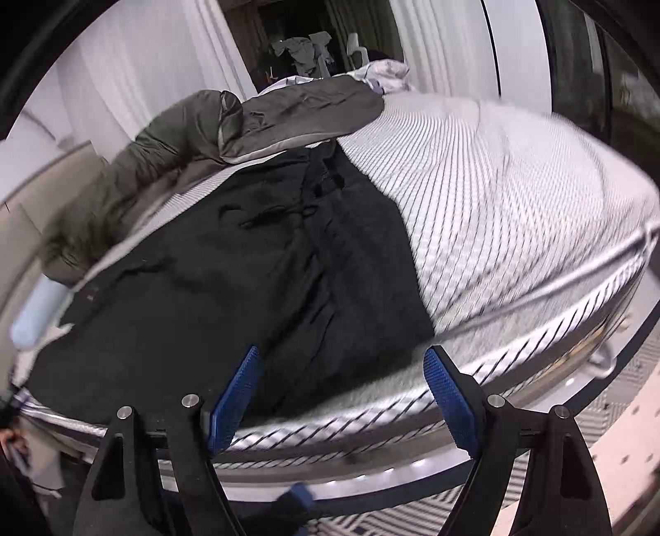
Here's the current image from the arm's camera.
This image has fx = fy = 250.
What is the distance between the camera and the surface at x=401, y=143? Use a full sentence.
From the lens, the surface at x=401, y=143 is about 41.7 cm away.
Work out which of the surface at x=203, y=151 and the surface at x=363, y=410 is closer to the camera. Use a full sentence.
The nearer to the camera, of the surface at x=203, y=151 and the surface at x=363, y=410, is the surface at x=363, y=410.
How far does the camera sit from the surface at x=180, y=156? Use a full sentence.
The camera sees the surface at x=180, y=156 at a depth of 77.5 cm.
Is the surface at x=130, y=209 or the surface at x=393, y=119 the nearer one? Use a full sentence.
Looking at the surface at x=130, y=209 and the surface at x=393, y=119, the camera sits closer to the surface at x=393, y=119.
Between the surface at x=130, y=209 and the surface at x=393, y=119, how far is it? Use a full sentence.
The distance from the surface at x=393, y=119 to the surface at x=130, y=209 is 95.5 cm.
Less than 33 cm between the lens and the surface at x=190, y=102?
No
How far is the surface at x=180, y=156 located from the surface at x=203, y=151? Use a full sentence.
The direct distance between the surface at x=180, y=156 and the surface at x=203, y=151 works out to 13.6 cm.
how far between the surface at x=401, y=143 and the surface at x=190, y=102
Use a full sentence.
From the surface at x=401, y=143 to the surface at x=190, y=102 it is 87.6 cm.
